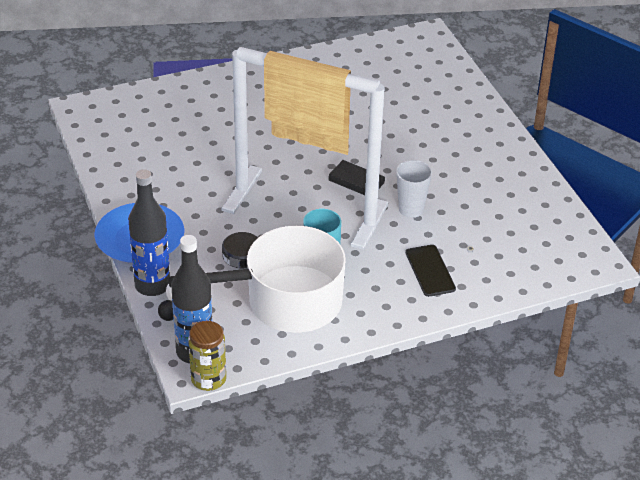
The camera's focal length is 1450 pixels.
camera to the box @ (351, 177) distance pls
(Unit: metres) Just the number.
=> 3.27
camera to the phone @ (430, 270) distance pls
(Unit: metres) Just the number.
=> 3.08
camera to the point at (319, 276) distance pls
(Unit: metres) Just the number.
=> 3.06
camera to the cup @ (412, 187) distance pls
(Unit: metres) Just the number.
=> 3.14
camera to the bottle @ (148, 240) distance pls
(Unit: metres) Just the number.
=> 2.91
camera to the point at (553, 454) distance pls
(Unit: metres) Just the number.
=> 3.87
